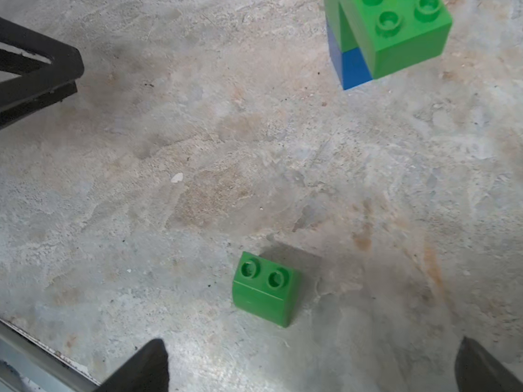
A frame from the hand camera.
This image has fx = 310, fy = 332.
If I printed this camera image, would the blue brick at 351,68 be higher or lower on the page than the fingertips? The blue brick at 351,68 is higher in the camera image.
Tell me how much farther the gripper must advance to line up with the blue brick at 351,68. The blue brick at 351,68: 15.6 cm.
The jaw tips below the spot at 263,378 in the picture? No.
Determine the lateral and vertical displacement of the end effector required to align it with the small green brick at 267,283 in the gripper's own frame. Move the gripper 2.3 cm left and 3.6 cm down.
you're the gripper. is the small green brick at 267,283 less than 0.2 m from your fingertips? yes
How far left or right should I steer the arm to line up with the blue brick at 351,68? Roughly 2.7 cm right.
